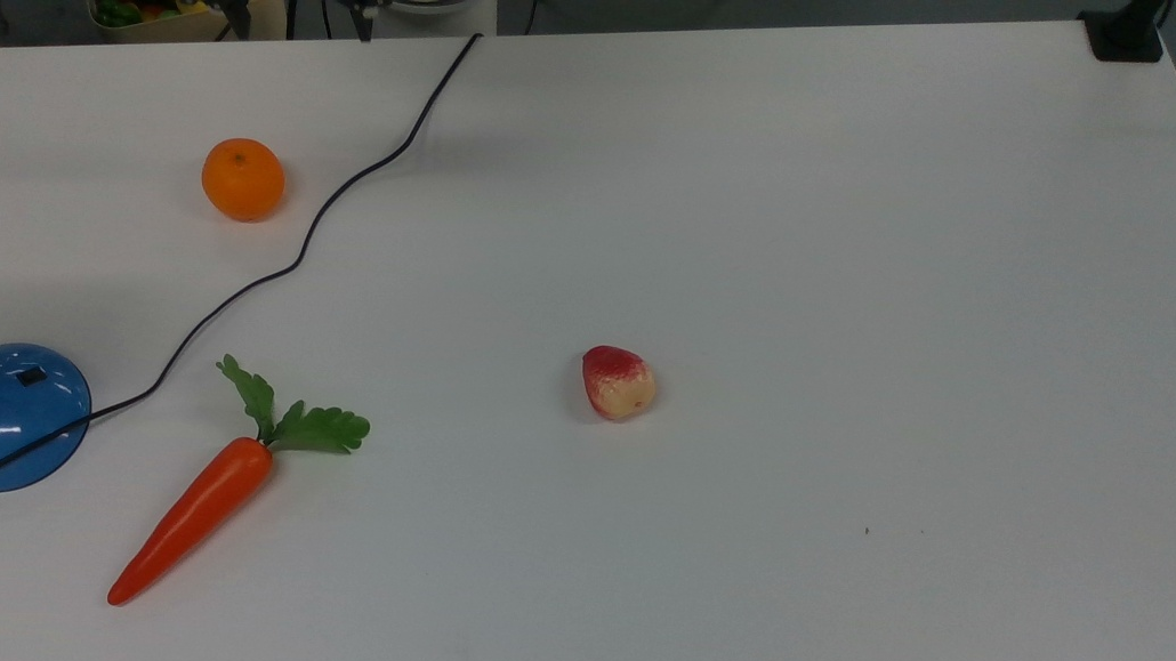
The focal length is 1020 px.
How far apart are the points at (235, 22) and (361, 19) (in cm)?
9.3
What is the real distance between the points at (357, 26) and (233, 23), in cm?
9.2
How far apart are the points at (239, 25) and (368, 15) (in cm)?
9.8
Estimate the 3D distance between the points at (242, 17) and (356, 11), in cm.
9.2
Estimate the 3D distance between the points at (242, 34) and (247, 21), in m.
0.012
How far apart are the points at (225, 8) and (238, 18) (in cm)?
1.4
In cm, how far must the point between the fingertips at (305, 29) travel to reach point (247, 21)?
4.3
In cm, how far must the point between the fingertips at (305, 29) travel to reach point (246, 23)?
4.3
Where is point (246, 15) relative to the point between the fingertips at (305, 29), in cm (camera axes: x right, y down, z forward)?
-4.3, -0.8, -0.7
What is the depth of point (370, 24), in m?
0.741
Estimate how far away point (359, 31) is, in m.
0.743
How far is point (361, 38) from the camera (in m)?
0.751
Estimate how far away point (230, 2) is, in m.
0.718
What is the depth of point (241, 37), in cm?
75.8
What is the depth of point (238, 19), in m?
0.741
